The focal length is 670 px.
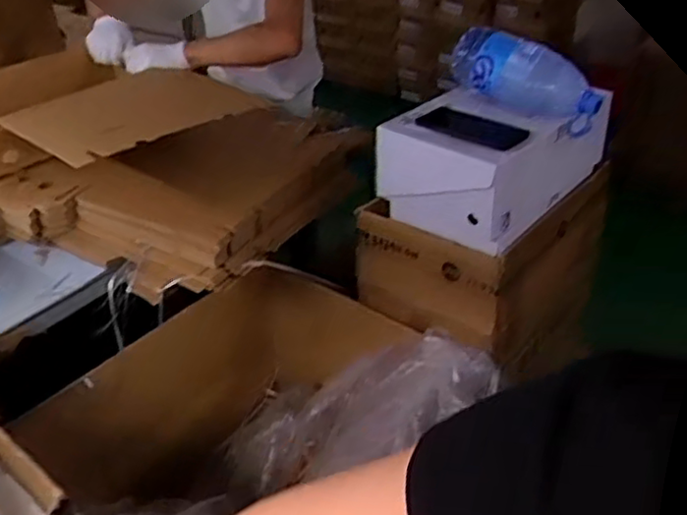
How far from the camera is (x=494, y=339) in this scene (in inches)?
41.16

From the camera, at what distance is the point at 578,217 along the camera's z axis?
116.7cm

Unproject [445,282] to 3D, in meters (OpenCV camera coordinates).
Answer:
(0.160, 0.039, 1.053)

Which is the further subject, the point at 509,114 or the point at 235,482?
the point at 235,482

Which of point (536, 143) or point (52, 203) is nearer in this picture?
point (536, 143)

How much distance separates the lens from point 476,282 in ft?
3.35

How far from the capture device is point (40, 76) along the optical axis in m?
1.44

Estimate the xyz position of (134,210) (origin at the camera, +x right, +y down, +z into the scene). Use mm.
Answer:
(-337, -75, 1086)

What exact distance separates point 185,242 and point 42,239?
12.20 inches

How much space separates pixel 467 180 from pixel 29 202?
73.5 centimetres

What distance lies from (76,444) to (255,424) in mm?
337

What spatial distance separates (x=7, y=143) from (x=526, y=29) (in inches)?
83.27

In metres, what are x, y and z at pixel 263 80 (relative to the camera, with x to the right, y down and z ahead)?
(-0.177, -0.394, 1.499)

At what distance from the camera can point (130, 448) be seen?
1.18 metres

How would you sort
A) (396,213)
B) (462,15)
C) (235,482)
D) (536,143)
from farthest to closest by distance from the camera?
(462,15) → (235,482) → (396,213) → (536,143)

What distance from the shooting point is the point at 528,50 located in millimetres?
1048

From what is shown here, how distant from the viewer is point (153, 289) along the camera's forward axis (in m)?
1.05

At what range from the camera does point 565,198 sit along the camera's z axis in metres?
1.10

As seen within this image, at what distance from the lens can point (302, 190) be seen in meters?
1.14

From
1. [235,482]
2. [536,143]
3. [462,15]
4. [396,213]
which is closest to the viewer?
[536,143]

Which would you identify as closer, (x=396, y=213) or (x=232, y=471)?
(x=396, y=213)

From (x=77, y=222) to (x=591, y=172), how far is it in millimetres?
873

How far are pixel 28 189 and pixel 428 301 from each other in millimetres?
718
